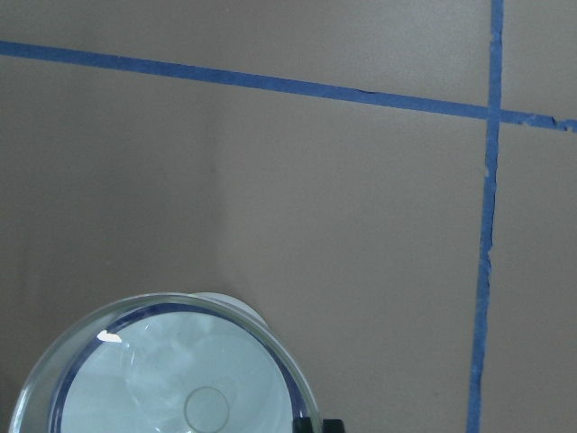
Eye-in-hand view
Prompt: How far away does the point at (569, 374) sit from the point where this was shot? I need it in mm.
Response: 297 mm

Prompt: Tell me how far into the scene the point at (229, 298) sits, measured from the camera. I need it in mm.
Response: 278 mm

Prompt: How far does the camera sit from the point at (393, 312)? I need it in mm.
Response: 290 mm

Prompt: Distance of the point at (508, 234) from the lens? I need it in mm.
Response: 301 mm

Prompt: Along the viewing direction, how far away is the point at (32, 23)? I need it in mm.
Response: 283 mm

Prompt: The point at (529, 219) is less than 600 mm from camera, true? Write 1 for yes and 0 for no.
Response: 1

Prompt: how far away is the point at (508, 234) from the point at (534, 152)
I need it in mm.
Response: 65 mm

